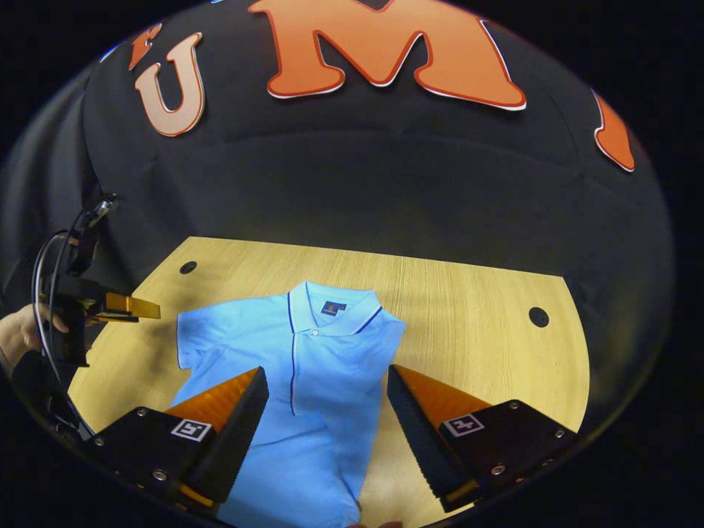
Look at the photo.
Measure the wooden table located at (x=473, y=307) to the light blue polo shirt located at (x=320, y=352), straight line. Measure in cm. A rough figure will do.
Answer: I get 30 centimetres.
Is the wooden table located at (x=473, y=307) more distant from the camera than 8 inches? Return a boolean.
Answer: True
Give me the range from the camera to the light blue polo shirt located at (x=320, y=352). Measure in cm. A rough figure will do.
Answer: I'd estimate 34 centimetres.
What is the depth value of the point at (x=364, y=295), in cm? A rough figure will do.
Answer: 44 centimetres, roughly.
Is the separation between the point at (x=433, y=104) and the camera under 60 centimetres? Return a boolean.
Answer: True
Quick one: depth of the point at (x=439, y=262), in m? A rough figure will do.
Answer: I'd estimate 0.52 metres.
